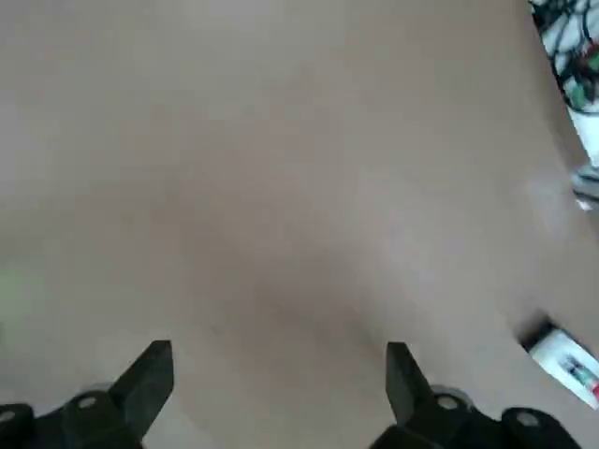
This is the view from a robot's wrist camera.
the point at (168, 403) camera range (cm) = 70
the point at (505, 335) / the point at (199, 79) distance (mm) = 693
